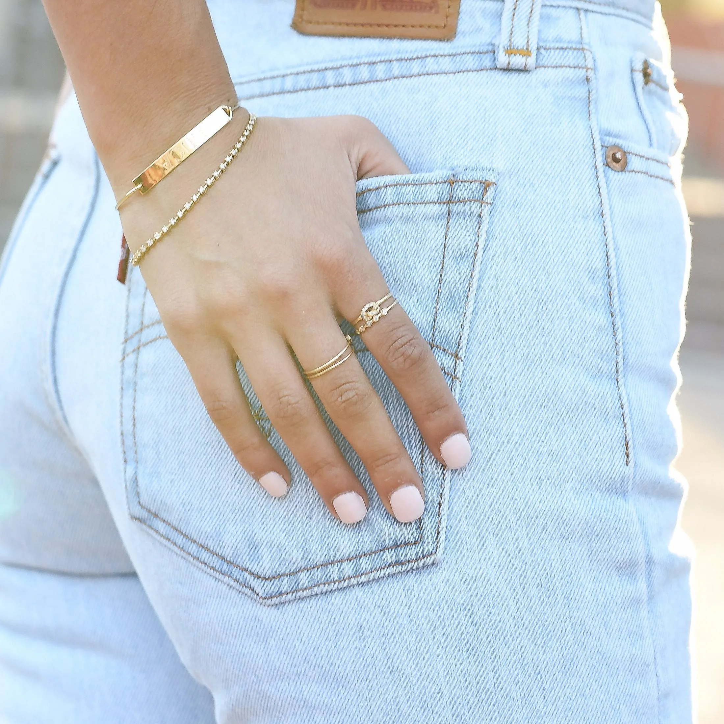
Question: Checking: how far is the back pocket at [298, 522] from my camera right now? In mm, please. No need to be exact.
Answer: Approximately 383 millimeters.

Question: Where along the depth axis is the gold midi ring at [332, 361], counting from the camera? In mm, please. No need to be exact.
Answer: It's 375 millimeters away.

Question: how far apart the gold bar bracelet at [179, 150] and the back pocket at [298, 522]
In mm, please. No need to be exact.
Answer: Approximately 132 millimeters.

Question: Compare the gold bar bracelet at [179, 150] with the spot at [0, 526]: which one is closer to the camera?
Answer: The gold bar bracelet at [179, 150], it seems.

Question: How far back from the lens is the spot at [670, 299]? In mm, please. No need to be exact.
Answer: About 400 millimeters.

